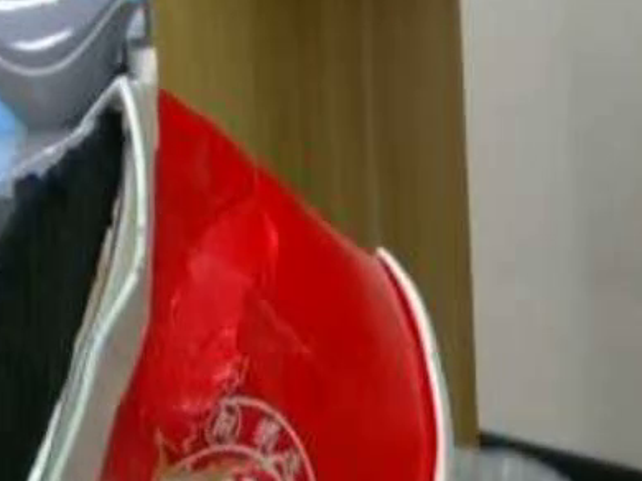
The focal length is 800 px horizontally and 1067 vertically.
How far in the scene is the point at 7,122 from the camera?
5.006m

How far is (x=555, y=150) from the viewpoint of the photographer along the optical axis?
99.7 centimetres

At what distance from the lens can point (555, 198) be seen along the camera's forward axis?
100.9 cm

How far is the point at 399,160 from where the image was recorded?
0.683 m

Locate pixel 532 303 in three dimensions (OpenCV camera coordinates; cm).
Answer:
(28.3, 6.2, 105.5)

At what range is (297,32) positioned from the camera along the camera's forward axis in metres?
0.584

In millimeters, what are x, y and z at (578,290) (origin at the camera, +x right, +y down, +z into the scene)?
(331, 47, 1010)

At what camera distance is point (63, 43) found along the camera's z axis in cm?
507.1

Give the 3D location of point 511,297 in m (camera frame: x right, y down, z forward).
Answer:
(0.259, 0.056, 1.072)

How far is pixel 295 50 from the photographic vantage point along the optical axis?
584 mm

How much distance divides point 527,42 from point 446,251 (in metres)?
0.349

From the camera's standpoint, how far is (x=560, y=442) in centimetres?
106.4

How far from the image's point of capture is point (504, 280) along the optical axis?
107.6cm
